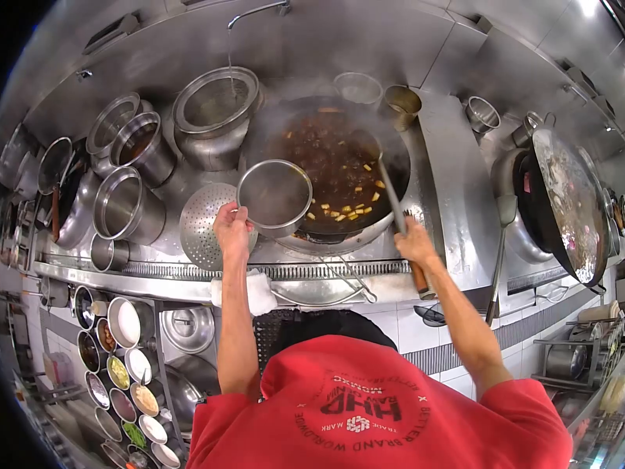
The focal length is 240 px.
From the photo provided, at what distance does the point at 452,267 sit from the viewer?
2.245 feet

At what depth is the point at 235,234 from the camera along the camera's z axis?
407 mm

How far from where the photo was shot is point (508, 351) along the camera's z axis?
4.207 feet

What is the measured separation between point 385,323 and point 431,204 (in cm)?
88.6

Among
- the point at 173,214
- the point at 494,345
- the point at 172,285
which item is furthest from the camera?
the point at 173,214

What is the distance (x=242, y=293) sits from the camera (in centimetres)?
41.1

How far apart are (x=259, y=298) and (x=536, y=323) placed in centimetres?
232.3

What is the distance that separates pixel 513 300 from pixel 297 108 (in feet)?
3.403

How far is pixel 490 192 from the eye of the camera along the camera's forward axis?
74.5 cm

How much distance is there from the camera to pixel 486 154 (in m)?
0.902

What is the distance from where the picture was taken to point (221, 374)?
0.349 meters

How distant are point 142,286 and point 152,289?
5.3 centimetres

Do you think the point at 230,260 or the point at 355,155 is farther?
the point at 355,155

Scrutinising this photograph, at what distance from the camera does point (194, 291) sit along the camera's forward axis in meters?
0.621

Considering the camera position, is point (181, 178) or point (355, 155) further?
point (181, 178)

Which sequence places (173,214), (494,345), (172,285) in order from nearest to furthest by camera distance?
1. (494,345)
2. (172,285)
3. (173,214)

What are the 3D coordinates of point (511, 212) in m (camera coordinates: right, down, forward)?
(0.747, -0.081, 0.676)

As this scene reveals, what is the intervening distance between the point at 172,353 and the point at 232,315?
1104 millimetres

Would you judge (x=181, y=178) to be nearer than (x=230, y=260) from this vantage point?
No

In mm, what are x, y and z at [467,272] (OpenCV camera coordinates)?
(511, 133, 674)

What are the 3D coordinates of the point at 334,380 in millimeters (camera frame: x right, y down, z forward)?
(23, 192, 274)

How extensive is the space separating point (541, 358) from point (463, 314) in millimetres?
2231

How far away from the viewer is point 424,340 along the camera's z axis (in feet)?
4.414
